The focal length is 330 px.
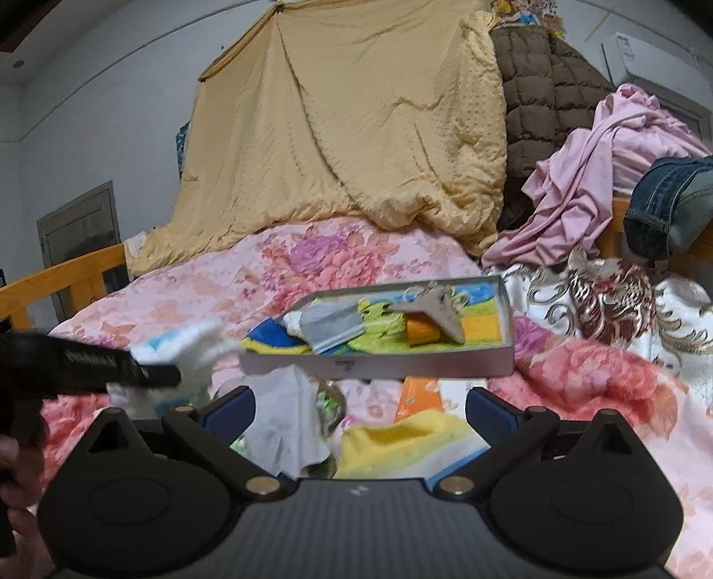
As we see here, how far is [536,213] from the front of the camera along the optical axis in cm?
53.2

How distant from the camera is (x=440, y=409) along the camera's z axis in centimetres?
26.0

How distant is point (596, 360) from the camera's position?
9.71 inches

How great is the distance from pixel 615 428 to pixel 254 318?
0.596 metres

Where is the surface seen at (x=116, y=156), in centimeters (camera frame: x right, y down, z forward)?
(-130.4, -81.7, 125.9)

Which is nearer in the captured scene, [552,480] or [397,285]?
[552,480]

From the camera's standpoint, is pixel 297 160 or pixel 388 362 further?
pixel 297 160

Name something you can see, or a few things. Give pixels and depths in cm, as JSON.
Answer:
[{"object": "tan glove", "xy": [437, 310], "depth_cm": 40.3}, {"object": "pale grey cloth", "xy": [285, 423], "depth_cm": 22.2}, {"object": "yellow quilt", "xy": [357, 134], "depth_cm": 95.7}, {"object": "tray", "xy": [401, 365], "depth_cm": 35.3}, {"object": "yellow striped sock", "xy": [401, 441], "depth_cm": 21.1}]

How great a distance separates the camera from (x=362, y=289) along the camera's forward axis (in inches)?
24.38

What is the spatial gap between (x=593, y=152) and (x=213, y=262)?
0.882m

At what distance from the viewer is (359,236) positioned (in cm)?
79.7

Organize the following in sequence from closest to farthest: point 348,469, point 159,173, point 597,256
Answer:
point 348,469
point 597,256
point 159,173

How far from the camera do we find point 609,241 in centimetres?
44.4

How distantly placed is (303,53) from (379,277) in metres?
1.005

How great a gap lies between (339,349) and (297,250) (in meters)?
0.404

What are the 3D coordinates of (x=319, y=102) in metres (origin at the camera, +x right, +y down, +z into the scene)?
(-0.142, -0.717, 0.974)

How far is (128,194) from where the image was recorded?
1.330m

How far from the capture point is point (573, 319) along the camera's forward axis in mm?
337
